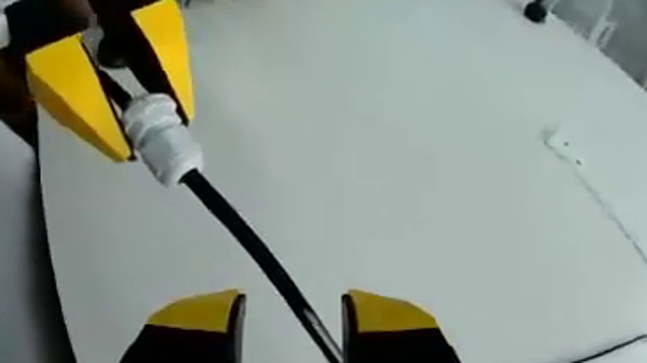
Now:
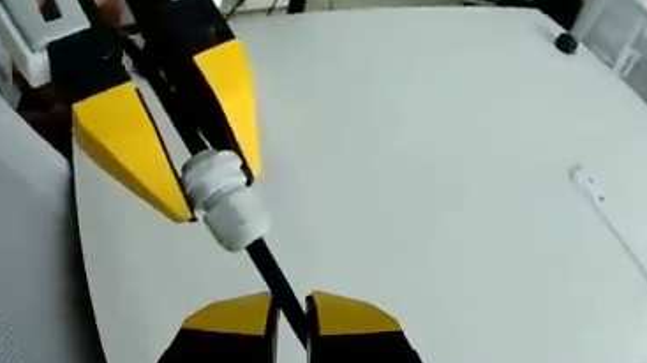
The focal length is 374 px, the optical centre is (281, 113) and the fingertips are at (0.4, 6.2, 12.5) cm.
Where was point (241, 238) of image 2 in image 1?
[175, 170]
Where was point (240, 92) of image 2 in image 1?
[175, 43]
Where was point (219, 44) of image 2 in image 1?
[155, 2]
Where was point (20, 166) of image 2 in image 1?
out of view
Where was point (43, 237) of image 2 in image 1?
[10, 222]
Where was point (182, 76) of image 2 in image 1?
[121, 31]
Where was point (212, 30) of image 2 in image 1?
out of view
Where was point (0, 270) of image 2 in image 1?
out of view
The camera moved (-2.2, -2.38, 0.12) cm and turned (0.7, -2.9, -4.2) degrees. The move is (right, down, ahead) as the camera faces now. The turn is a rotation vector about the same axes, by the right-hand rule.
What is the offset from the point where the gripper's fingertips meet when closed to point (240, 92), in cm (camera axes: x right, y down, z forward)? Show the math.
Same point in image 1: (175, 43)
Lens distortion: too large to triangulate
Estimated depth ≈ 13.1 cm
Right of the camera = (x - centre x) · depth / focal length = (240 - 281) · 13.1 / 374 = -1.4 cm
Down from the camera = (y - centre y) · depth / focal length = (92 - 113) · 13.1 / 374 = -0.7 cm
Offset = (right, down, depth) - fingertips = (-1.4, -0.7, 13.1) - (0.4, 6.2, 12.5) = (-1.8, -6.9, 0.6) cm
Between the fingers? no
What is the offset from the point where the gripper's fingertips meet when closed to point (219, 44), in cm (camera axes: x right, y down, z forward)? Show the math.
Same point in image 1: (155, 2)
Lens distortion: too large to triangulate
Estimated depth ≈ 13.2 cm
Right of the camera = (x - centre x) · depth / focal length = (219 - 281) · 13.2 / 374 = -2.2 cm
Down from the camera = (y - centre y) · depth / focal length = (44 - 113) · 13.2 / 374 = -2.4 cm
Offset = (right, down, depth) - fingertips = (-2.2, -2.4, 13.2) - (0.4, 6.2, 12.5) = (-2.6, -8.6, 0.7) cm
Between the fingers? no
